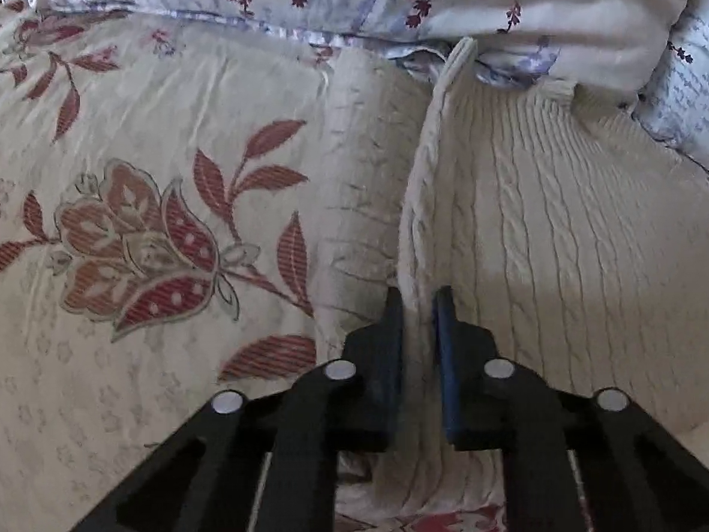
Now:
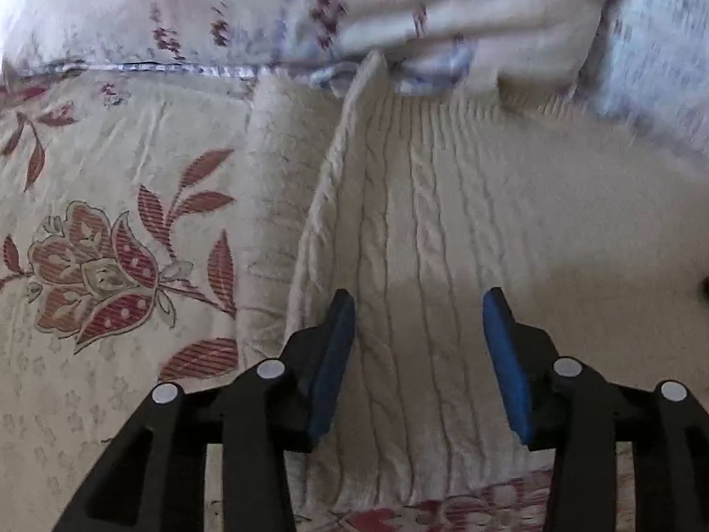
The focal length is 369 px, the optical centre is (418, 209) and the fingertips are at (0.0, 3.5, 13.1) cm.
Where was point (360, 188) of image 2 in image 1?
[453, 176]
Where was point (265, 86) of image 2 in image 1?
[350, 60]
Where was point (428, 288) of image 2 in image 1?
[514, 286]
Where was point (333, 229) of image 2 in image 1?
[432, 215]
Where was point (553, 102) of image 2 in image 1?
[614, 116]
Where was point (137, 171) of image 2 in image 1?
[193, 133]
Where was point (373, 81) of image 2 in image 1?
[462, 70]
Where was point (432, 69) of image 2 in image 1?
[511, 65]
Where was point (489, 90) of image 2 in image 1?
[564, 96]
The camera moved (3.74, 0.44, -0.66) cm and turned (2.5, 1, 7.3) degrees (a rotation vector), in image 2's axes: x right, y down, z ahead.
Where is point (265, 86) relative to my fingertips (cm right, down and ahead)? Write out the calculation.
In image 1: (350, 60)
Lens distortion: too large to triangulate
Estimated depth ≈ 18.7 cm
Right of the camera ≈ -8.6 cm
Down from the camera ≈ -6.9 cm
From the fingertips = (right, down, depth) − fingertips = (-8.6, -6.9, 18.7) − (0.0, 3.5, 13.1) = (-8.6, -10.4, 5.6) cm
If I closed now, would that point be between the fingertips? no
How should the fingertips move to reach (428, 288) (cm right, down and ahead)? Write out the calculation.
In image 1: (514, 286)
Lens distortion: small
Without the rotation = (514, 286) rotated by (-2.5, -1, -7.3) degrees = (518, 290)
Parallax in x = 518 − 428 = 90 px
Pixels from centre = 518 − 418 = 100 px
Depth = (focal length × move right − pixels from centre × move ahead) ÷ parallax = (369 × 3.74 − 100 × (-0.66)) ÷ 90 = (1380.06 − (-66)) ÷ 90 = 1446.06 ÷ 90 = 16.1 cm
Right of the camera = (x − centre x) × depth ÷ focal length = (428 − 418) × 16.1 ÷ 369 = 0.4 cm
Down from the camera = (y − centre y) × depth ÷ focal length = (288 − 209) × 16.1 ÷ 369 = 3.4 cm
From the fingertips = (right, down, depth) − fingertips = (0.4, 3.4, 16.1) − (0.0, 3.5, 13.1) = (0.4, -0.1, 3.0) cm
If I closed now, would that point be between the fingertips? no
